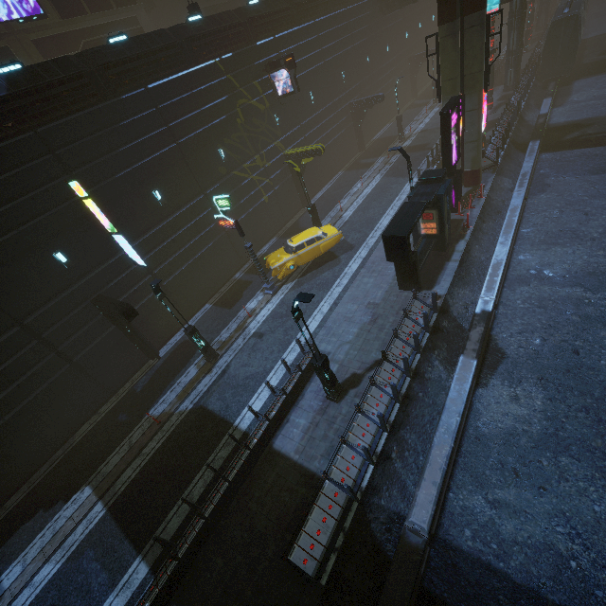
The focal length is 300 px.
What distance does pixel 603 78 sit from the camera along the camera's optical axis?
2933 cm

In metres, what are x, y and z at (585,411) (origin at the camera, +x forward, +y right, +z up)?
(10.12, 9.44, -3.62)

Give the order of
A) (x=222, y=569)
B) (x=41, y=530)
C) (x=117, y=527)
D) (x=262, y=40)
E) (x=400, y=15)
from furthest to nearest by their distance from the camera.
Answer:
(x=400, y=15), (x=262, y=40), (x=41, y=530), (x=117, y=527), (x=222, y=569)

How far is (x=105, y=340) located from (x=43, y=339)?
8.64 ft

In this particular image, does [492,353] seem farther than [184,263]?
No

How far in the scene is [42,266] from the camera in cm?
1401

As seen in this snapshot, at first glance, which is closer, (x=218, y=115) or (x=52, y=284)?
(x=52, y=284)

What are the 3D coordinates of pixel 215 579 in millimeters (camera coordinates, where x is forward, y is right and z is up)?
(9219, -2665, -8398)

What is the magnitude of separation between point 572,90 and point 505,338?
3301 cm

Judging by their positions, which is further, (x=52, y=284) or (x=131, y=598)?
(x=52, y=284)

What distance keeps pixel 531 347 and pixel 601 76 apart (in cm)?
3590

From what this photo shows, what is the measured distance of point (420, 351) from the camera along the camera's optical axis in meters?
12.5

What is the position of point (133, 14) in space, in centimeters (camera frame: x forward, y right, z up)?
(2806, -1565, 2670)

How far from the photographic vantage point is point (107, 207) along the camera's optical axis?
51.6ft

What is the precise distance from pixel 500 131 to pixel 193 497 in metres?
31.6

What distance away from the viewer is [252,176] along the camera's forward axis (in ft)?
74.4

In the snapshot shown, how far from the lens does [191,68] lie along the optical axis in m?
18.0

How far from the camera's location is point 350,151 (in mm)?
33156

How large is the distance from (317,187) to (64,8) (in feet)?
81.1

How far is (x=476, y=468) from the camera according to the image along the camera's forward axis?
9.98m

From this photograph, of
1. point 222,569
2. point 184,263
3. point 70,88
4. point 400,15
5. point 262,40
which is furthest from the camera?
point 400,15

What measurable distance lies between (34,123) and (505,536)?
77.0 feet

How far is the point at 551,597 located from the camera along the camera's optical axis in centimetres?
753
